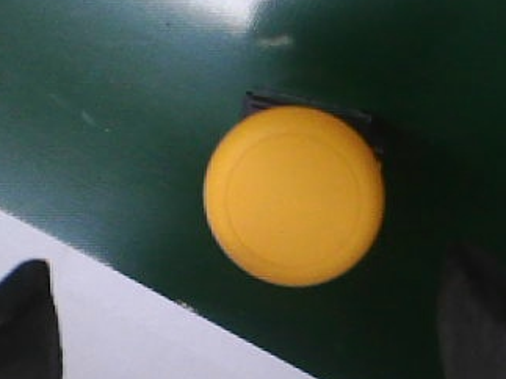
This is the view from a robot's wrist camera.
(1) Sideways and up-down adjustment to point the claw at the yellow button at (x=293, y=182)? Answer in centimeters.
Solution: Right by 0.7 cm, then up by 0.5 cm.
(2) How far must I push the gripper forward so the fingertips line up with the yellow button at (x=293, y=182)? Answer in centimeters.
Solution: 3.4 cm.
